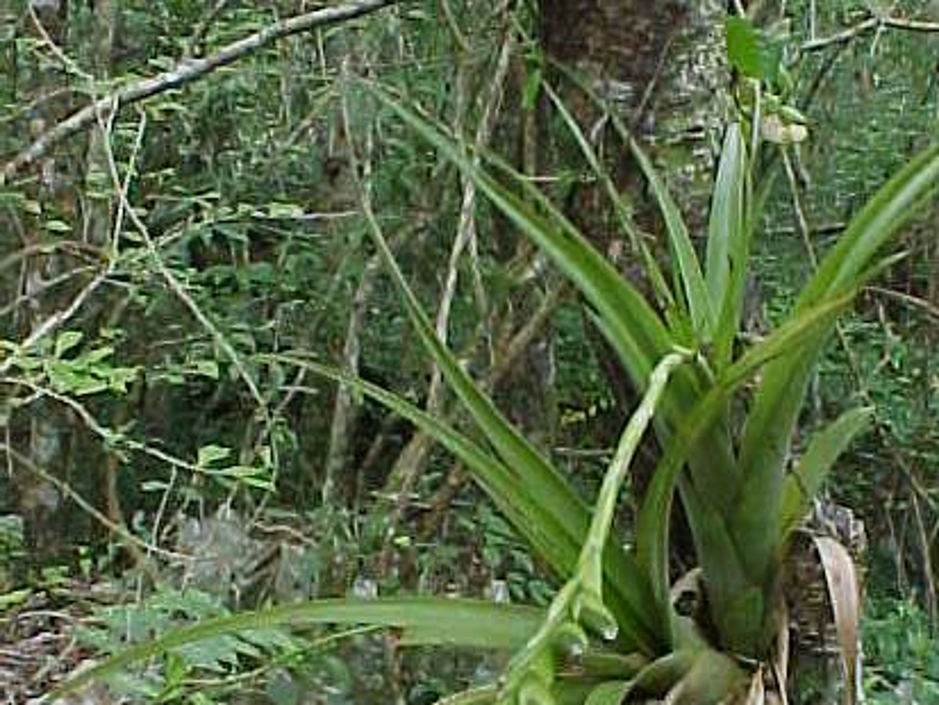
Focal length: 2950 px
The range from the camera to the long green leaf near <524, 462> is 2.54 metres.
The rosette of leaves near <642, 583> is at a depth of 2.56 metres.
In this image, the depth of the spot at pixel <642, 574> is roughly 2.56 metres.
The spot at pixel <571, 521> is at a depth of 2.53 metres.
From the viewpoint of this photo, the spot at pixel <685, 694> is 2.56 metres away.
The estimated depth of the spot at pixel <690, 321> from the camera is 2.51 metres.
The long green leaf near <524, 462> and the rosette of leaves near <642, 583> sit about 0.15 metres from each other.
